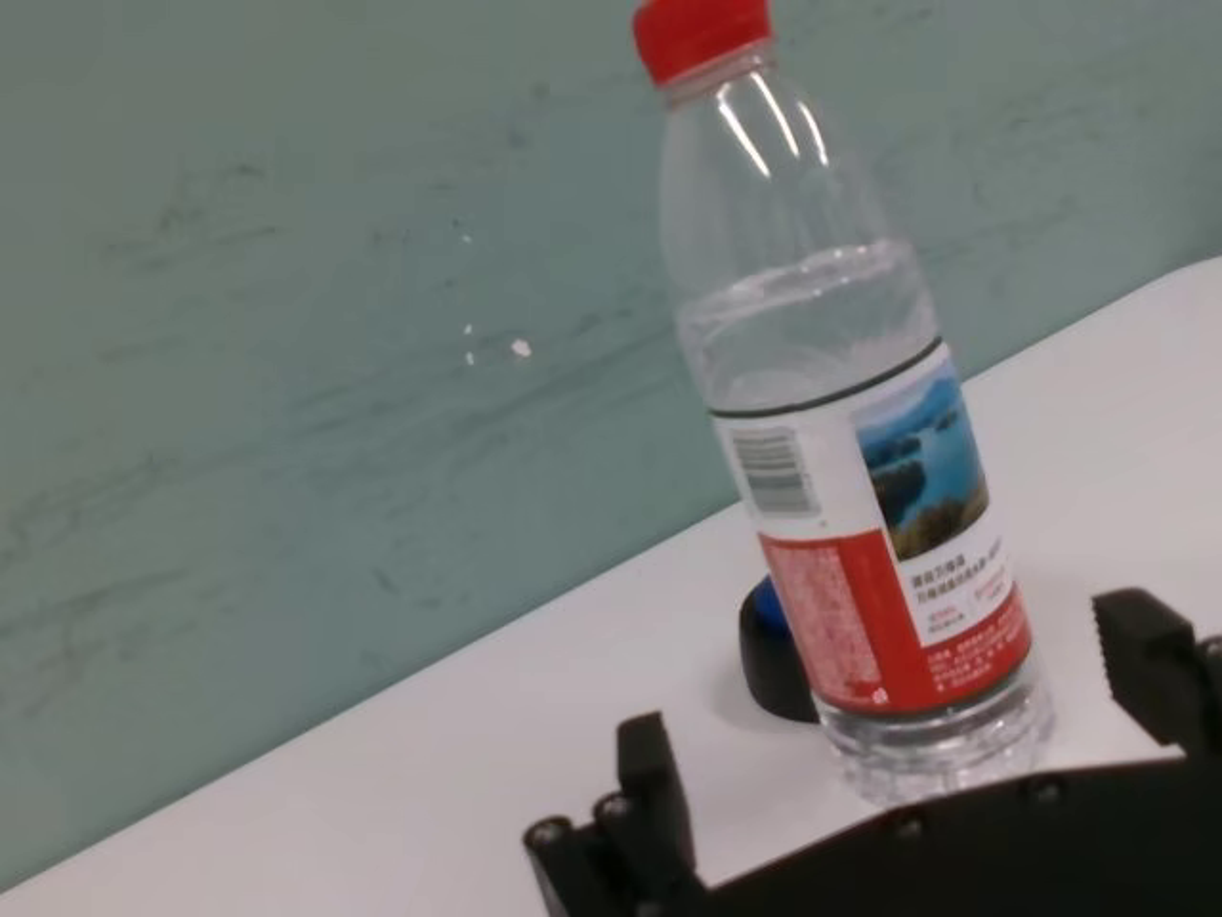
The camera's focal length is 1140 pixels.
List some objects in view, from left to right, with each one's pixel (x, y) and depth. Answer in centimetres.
- black and blue object: [774, 673]; 39.6 cm
- clear plastic water bottle: [823, 371]; 27.8 cm

